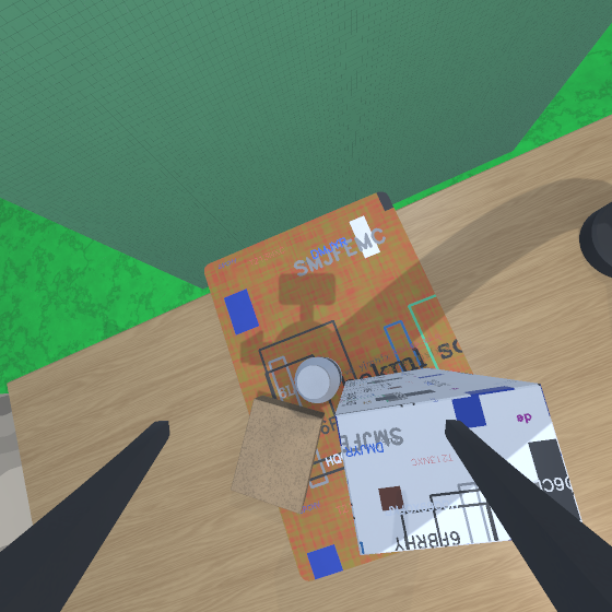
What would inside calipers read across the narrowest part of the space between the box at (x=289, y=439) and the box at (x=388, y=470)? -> 3.1 cm
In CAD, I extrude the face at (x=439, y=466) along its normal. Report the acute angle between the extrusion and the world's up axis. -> 0°
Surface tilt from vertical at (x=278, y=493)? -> 90°
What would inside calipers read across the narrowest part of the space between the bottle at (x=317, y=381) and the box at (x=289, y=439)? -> 1.8 cm
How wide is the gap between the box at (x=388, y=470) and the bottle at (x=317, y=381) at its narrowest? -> 0.5 cm
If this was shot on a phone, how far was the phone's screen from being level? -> 13°
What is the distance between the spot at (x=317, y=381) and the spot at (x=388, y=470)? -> 14.1 cm
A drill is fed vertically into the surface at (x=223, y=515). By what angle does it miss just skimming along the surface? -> 90°
